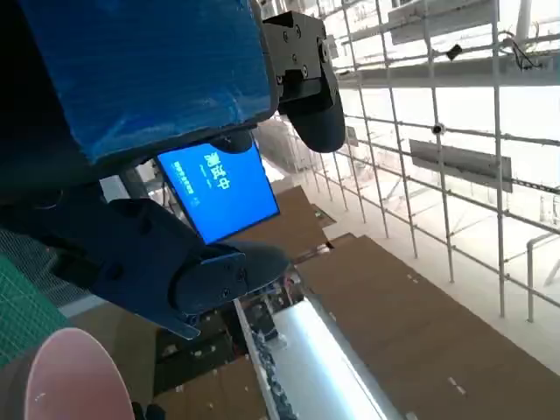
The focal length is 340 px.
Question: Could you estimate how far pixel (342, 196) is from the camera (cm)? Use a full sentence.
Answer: Measured from the camera, pixel (342, 196) is 530.7 cm away.

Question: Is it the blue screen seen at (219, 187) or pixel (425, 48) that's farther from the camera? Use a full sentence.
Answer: Of the blue screen seen at (219, 187) and pixel (425, 48), the one sitting further away is pixel (425, 48).

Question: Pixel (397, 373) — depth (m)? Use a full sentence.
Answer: The range from the camera to pixel (397, 373) is 2.269 m.

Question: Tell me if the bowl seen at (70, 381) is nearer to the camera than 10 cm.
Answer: No.

